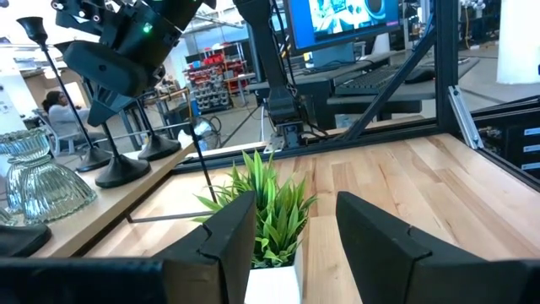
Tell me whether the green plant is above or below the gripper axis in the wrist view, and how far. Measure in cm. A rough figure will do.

down: 8 centimeters

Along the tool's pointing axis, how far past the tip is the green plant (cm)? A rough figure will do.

approximately 13 centimeters

